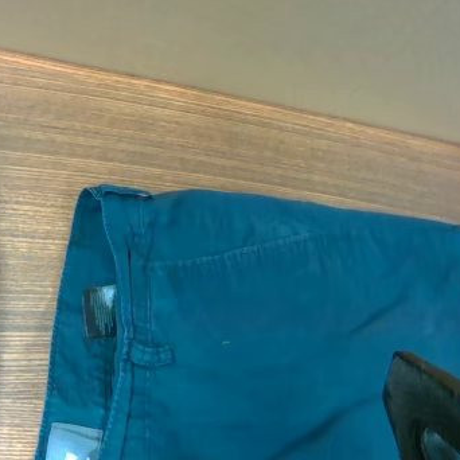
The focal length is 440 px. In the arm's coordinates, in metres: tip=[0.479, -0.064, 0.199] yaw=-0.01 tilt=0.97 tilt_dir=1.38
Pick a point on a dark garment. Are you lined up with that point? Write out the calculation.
Dark garment: at (277, 292)
Spot straight below the gripper: (93, 421)
Gap right in the image ≈ 0.135 m
Gap up in the image ≈ 0.095 m
Image right, in the arm's axes = (cos(yaw), sin(yaw)) = (cos(-0.01), sin(-0.01)) = (1.000, -0.010)
Image up, in the arm's axes = (-sin(yaw), cos(yaw)) = (0.010, 1.000)
Move = gap right * image right + gap up * image up = 0.135 * (1.000, -0.010) + 0.095 * (0.010, 1.000) = (0.136, 0.094) m
Target = tip + move = (0.479, -0.064) + (0.136, 0.094) = (0.615, 0.030) m
Length of the move = sqrt(0.136^2 + 0.094^2) = 0.165 m
Lined up (within 0.02 m)? 0.165 >= 0.02, so no
